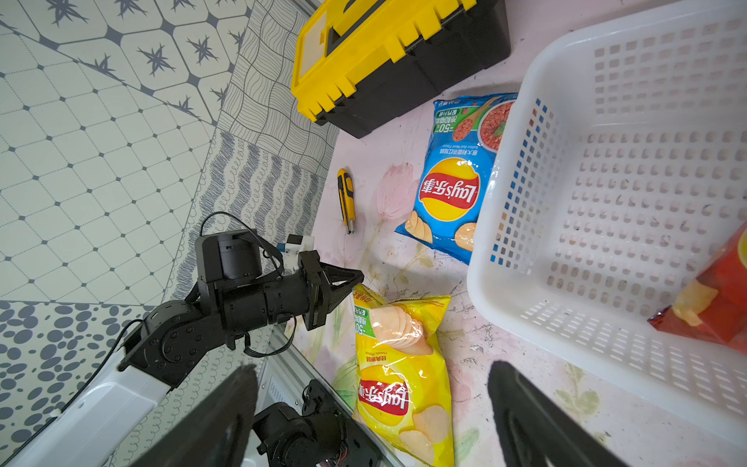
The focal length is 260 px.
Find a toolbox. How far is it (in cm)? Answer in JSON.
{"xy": [379, 54], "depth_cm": 37.5}
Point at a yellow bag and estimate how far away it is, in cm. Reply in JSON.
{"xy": [403, 407], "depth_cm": 33.4}
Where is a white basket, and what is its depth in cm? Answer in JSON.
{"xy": [613, 205], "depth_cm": 27.6}
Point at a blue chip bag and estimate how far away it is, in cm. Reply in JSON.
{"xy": [470, 119], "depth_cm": 33.6}
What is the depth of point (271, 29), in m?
0.584
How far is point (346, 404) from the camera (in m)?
0.471
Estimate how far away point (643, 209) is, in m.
0.259
